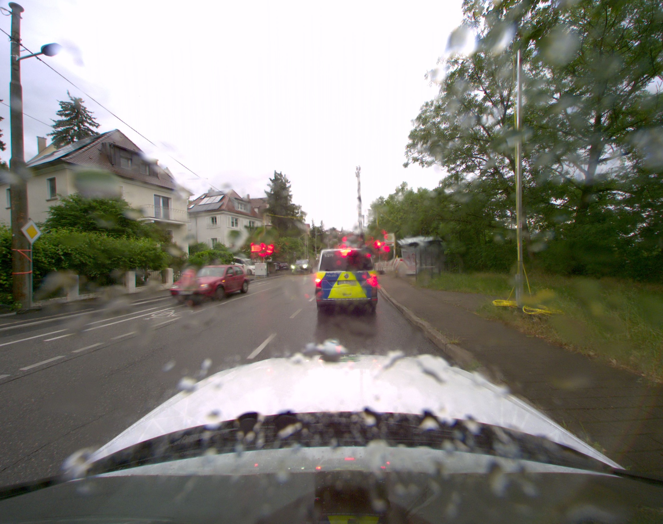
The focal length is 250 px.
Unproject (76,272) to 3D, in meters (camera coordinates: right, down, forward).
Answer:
(-10.12, 0.47, 9.66)

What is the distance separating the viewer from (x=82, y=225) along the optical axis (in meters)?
13.2

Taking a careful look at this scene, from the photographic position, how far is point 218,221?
113 feet

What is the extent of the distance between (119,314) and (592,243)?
17895mm

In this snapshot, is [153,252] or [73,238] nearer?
[73,238]

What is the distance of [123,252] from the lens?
11.5 metres

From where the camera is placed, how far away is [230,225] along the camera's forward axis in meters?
35.5

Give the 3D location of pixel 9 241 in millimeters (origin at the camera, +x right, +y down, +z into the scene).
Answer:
(-10310, -601, 7836)

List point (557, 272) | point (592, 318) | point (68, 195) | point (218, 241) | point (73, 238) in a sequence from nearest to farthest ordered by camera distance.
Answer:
point (592, 318) < point (73, 238) < point (557, 272) < point (68, 195) < point (218, 241)

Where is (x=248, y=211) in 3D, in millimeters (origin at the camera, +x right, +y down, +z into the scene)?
(-14023, -7750, 39521)

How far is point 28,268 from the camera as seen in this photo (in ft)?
25.5

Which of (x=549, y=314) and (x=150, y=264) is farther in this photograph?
(x=150, y=264)

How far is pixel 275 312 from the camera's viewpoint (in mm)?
7728

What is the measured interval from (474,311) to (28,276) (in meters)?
13.4

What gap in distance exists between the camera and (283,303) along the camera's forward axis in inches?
369

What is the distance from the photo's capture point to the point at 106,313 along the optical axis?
774 cm

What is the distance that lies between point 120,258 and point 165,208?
1196cm

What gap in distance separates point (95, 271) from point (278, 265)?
2507cm

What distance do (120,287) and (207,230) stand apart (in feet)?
85.0

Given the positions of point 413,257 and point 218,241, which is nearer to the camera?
point 413,257

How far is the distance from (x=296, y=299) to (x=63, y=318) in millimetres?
6747

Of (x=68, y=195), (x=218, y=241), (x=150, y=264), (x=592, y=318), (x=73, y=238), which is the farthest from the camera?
(x=218, y=241)

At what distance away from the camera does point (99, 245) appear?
10.5 metres
